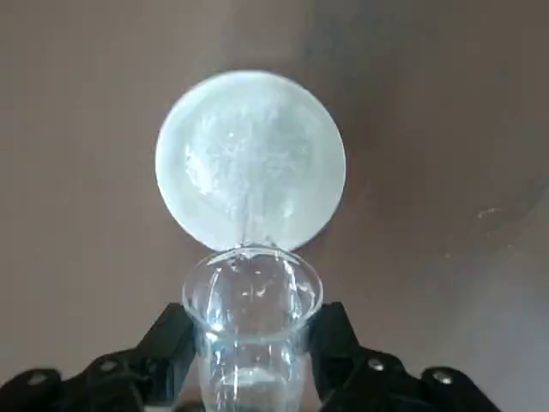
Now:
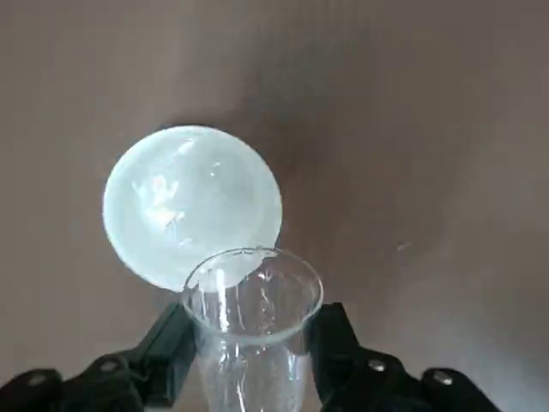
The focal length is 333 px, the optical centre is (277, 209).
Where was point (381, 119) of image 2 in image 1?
[470, 60]
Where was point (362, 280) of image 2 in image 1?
[438, 251]
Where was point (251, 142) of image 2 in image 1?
[315, 94]
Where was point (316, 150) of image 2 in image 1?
[389, 101]
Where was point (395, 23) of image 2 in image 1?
out of view
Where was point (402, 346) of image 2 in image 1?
[482, 327]
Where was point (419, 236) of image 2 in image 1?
[510, 202]
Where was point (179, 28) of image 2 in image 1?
out of view
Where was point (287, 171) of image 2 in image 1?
[355, 126]
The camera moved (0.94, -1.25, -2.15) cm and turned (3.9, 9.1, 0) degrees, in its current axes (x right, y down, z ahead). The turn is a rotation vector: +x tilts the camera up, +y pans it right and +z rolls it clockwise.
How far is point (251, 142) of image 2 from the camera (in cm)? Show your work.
In image 1: (315, 94)
Lens distortion: small
Corrected for the turn = (315, 94) rotated by (-3.9, -9.1, 0) degrees = (262, 119)
Shift in y = 119 − 142 = -23 px
Pixels from centre = 119 − 209 = -90 px
Depth = (focal length × move down − pixels from centre × move ahead) ÷ shift = (333 × (-1.25) − (-90) × (-2.15)) ÷ (-23) = (-416.25 − 193.5) ÷ (-23) = -609.75 ÷ (-23) = 26.5 cm
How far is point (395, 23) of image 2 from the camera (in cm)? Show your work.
In image 1: out of view, so can't triangulate
Estimated depth ≈ 25.2 cm
